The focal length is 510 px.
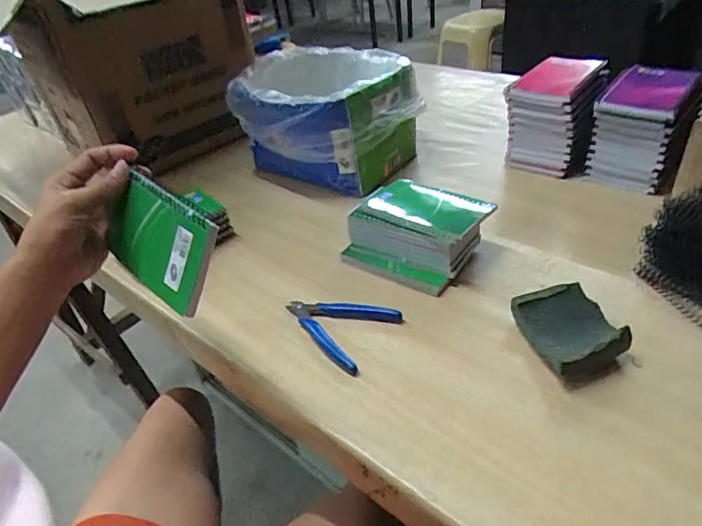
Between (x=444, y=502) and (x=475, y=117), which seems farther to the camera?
(x=475, y=117)

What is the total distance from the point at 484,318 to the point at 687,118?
0.367 m

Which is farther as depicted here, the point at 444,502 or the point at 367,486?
the point at 367,486

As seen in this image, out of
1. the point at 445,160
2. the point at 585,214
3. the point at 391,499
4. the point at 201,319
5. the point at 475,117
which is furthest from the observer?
the point at 475,117

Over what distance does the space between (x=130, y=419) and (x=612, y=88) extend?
1644 millimetres

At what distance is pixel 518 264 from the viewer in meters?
0.580

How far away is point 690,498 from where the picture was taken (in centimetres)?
34.9

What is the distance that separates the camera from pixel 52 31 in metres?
0.720

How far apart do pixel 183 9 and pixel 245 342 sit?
57.0 centimetres

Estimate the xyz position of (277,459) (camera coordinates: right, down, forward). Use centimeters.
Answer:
(-20.5, 54.8, 141.1)

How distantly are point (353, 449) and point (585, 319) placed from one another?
24.0cm

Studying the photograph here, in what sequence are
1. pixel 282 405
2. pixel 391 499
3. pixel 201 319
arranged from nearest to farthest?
pixel 391 499 < pixel 282 405 < pixel 201 319

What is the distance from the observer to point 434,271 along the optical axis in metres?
0.553

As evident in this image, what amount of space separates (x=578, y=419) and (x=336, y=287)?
0.915 feet

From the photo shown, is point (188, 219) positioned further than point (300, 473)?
No

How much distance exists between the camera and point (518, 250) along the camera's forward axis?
602mm

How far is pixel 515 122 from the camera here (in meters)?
0.716

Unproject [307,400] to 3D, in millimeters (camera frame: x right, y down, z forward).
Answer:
(-38, 121, 449)

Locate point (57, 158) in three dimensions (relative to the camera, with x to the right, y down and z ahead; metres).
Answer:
(-0.682, -0.243, 1.179)

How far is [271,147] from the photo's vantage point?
74.8 cm

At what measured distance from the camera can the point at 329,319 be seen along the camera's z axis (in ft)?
1.747

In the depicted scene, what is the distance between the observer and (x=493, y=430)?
40.8 centimetres

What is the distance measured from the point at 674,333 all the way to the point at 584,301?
8.5 cm
